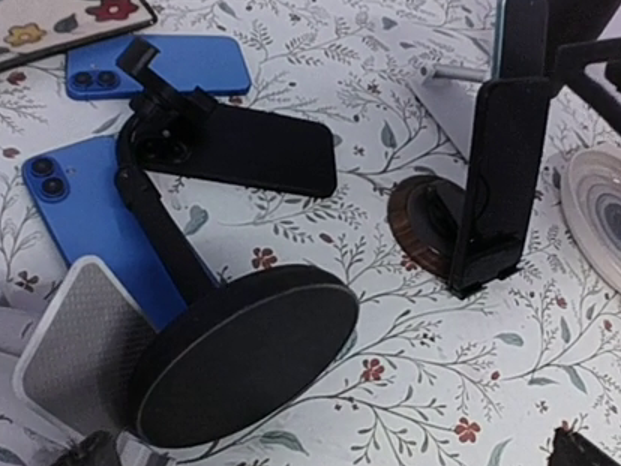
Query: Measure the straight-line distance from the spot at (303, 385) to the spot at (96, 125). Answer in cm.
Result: 22.5
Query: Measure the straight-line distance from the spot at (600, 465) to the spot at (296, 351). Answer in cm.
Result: 16.2
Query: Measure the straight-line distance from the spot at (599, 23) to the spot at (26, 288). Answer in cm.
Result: 57.0
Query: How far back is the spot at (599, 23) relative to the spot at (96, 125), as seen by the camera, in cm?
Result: 12.3
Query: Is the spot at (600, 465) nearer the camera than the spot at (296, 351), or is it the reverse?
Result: spot at (600, 465)
